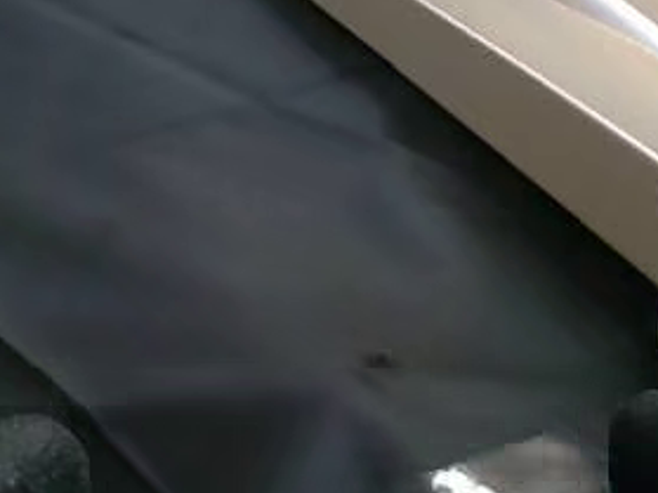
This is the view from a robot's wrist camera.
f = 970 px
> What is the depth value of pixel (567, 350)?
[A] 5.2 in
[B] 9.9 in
[B]
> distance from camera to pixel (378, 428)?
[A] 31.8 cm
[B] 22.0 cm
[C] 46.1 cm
[B]
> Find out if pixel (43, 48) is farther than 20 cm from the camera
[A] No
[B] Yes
[B]
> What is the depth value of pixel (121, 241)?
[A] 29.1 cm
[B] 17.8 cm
[A]
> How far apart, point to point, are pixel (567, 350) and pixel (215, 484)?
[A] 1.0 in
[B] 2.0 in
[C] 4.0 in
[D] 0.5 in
[C]
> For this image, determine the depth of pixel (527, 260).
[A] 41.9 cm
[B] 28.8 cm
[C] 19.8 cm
[B]
